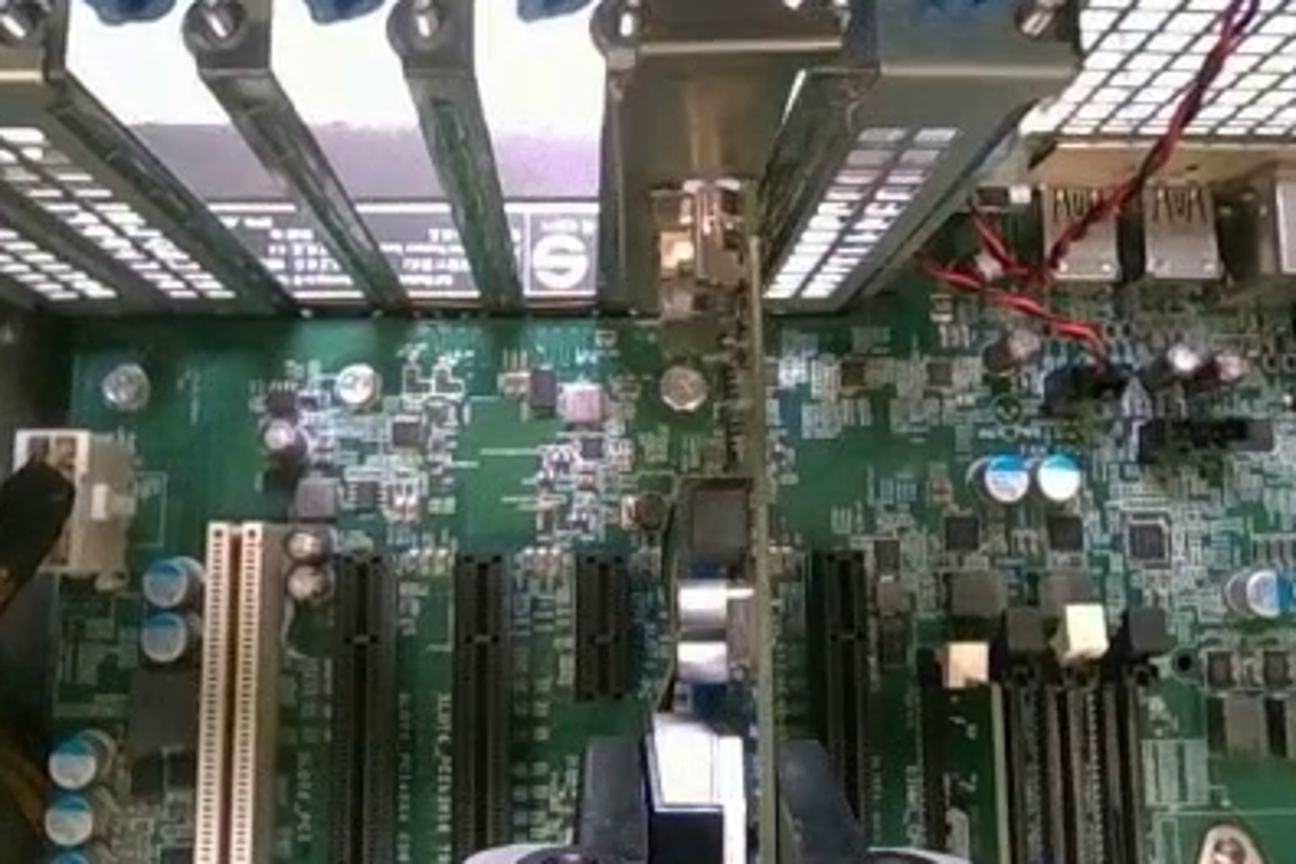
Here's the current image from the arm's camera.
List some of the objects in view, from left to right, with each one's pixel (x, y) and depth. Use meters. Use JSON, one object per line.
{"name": "cylindrical capacitor", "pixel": [86, 757], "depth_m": 0.216}
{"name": "cylindrical capacitor", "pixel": [168, 580], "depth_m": 0.222}
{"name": "cylindrical capacitor", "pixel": [168, 639], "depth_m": 0.220}
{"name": "black expansion slot", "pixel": [479, 580], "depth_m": 0.223}
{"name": "black expansion slot", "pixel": [839, 633], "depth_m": 0.223}
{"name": "cylindrical capacitor", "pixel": [996, 479], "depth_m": 0.227}
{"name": "cylindrical capacitor", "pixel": [1248, 594], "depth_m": 0.225}

